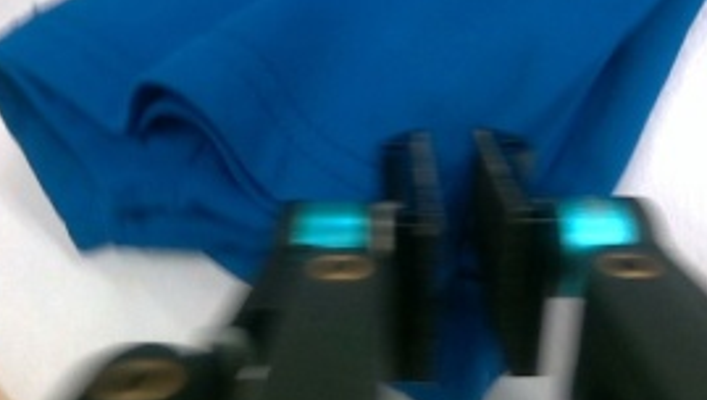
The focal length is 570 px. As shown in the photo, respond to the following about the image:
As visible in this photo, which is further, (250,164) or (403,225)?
(250,164)

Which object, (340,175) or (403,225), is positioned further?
(340,175)

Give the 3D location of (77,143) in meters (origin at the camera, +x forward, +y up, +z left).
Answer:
(0.138, 0.013, 0.065)

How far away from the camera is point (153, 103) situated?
12.9 cm

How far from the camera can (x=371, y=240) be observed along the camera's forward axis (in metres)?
0.080

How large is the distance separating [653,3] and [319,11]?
7.9 centimetres

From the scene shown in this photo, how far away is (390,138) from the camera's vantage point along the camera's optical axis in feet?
0.379

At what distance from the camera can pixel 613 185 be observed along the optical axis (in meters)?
0.111

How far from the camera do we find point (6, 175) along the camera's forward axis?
0.180 metres

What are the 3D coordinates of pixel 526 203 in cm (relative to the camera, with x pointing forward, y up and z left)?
(8.2, -0.1, -2.6)

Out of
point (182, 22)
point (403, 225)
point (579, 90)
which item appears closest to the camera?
point (403, 225)

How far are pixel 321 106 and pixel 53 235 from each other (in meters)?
0.090

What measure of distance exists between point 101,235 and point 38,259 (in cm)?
2.6

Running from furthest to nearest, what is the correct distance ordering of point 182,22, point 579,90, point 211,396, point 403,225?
1. point 182,22
2. point 579,90
3. point 403,225
4. point 211,396

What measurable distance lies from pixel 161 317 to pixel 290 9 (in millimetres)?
80

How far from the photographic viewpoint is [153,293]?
14.4cm

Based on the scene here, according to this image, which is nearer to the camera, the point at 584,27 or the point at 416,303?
the point at 416,303

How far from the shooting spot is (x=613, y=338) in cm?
6.1

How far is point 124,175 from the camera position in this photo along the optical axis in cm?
13.6

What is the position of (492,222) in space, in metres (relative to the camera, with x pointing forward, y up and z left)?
(0.088, -0.003, -0.022)

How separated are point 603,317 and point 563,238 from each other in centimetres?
1.6

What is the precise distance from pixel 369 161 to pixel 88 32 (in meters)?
0.086

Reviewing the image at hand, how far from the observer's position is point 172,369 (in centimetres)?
6.3
